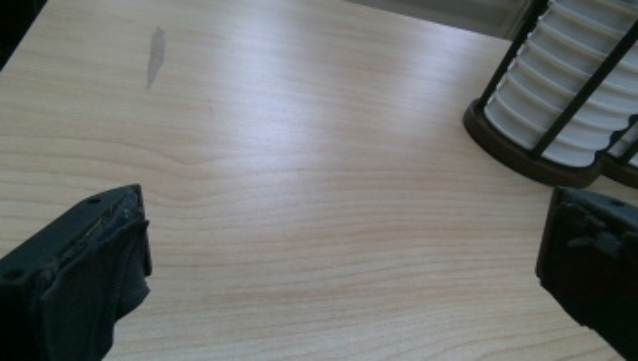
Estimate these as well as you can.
depth of point [421, 207]
I need it in centimetres. Format: JSON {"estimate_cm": 22.0}
Do you think point [91, 77] or point [490, 111] is closer to the camera? Format: JSON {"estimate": "point [91, 77]"}
What's the distance to point [499, 151] from the camera position? I need it in centimetres. Format: JSON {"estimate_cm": 28.9}
